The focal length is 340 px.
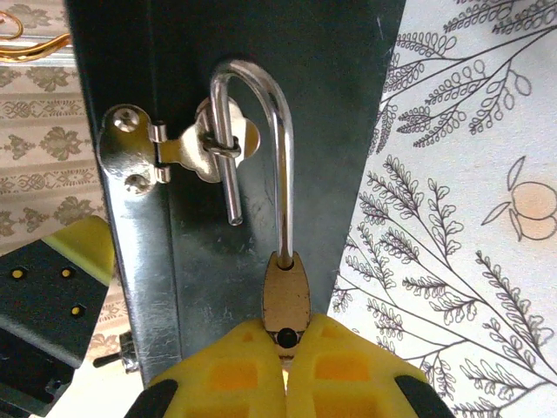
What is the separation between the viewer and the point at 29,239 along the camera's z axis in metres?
0.645

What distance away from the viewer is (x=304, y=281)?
0.095 metres

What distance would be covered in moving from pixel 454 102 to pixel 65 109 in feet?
2.591

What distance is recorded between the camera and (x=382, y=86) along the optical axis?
0.110 m

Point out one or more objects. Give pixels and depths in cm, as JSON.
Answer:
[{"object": "padlock", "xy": [286, 292], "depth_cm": 9.3}]

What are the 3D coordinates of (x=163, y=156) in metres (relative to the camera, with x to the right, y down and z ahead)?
(-0.030, -0.013, 0.086)

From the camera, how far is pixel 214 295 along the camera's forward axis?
0.125 meters

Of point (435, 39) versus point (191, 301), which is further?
point (191, 301)

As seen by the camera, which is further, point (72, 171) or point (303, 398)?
point (72, 171)

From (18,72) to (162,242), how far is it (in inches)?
30.75

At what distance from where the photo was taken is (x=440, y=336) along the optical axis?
106 millimetres

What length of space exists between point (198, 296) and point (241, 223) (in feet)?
0.106

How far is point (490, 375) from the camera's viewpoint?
0.306 feet

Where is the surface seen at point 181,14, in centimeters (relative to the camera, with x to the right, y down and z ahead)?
(-2.2, -4.3, 7.4)

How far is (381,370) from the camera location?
0.064m

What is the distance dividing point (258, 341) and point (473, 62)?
84 millimetres

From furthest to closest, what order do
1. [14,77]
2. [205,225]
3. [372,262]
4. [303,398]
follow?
1. [14,77]
2. [372,262]
3. [205,225]
4. [303,398]

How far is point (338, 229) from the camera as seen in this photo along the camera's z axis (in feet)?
0.455
